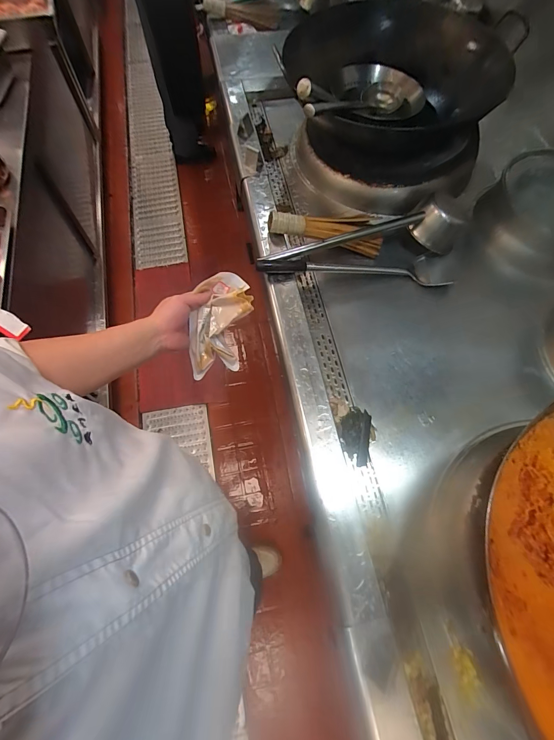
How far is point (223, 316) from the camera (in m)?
0.56
